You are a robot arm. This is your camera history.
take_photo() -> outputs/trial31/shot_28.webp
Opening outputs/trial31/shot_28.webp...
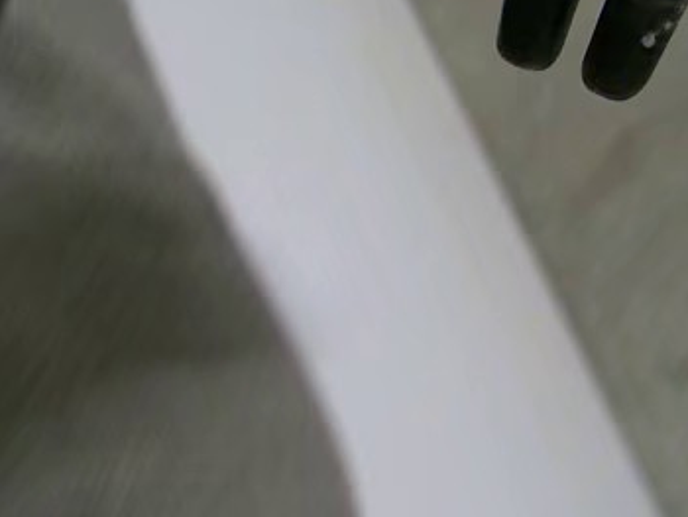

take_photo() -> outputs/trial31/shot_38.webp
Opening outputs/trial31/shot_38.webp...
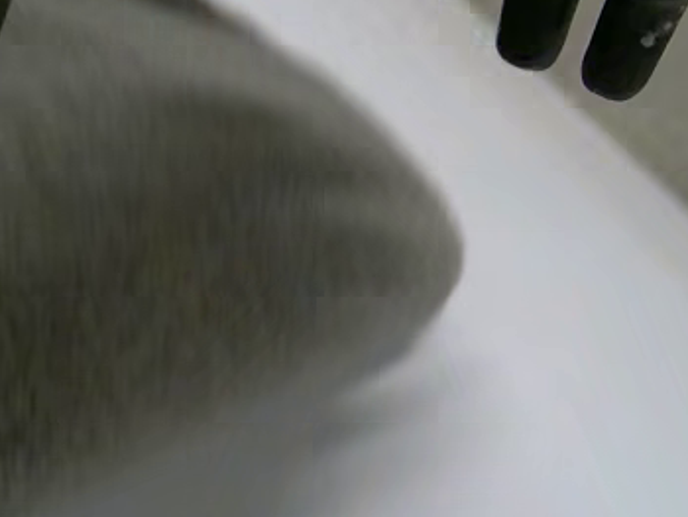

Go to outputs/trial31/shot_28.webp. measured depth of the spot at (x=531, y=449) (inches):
20.3
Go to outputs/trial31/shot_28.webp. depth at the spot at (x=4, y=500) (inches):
8.5
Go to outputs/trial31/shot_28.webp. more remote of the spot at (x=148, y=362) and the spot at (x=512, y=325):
spot at (x=512, y=325)
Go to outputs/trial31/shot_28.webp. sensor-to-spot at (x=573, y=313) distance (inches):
27.5
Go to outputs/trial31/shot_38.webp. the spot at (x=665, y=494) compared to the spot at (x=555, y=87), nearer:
spot at (x=665, y=494)
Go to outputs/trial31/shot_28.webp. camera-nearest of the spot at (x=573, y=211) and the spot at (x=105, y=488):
spot at (x=105, y=488)
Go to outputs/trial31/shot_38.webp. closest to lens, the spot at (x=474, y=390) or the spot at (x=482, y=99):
spot at (x=474, y=390)
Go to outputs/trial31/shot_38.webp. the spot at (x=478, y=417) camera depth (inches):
11.6
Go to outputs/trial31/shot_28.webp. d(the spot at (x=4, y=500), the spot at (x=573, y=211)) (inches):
22.8
